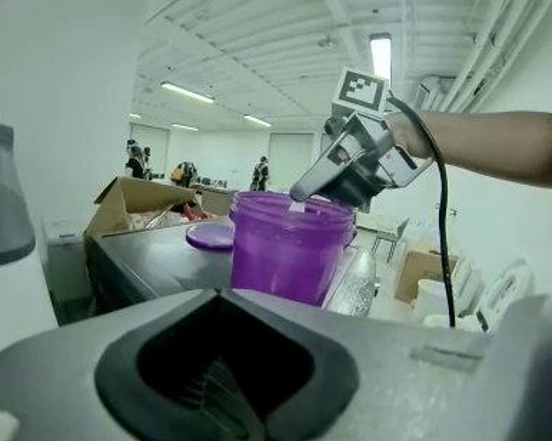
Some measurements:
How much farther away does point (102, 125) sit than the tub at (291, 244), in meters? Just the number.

0.74

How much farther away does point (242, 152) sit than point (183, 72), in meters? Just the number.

1.77

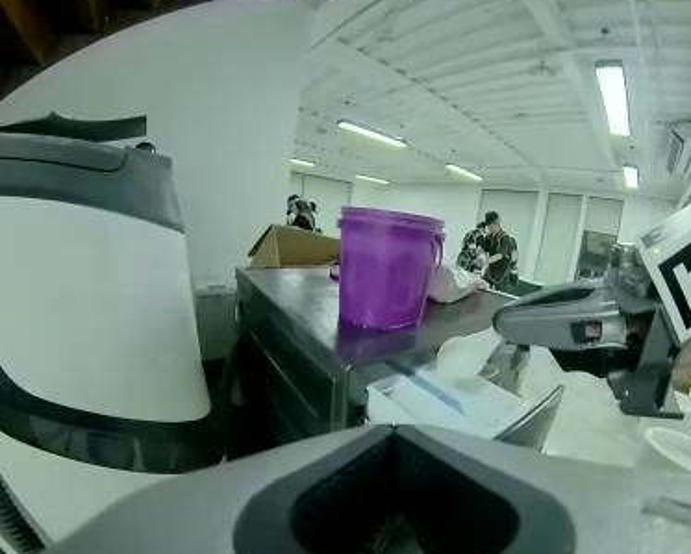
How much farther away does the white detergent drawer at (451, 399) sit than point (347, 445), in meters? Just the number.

0.22

